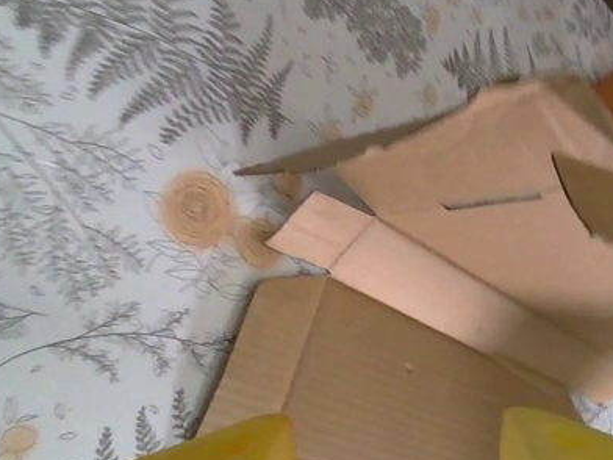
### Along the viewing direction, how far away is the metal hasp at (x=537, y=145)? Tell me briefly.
I can't find the metal hasp in this picture.

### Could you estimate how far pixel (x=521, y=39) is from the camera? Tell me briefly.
Approximately 49.0 centimetres.

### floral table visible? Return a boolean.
True

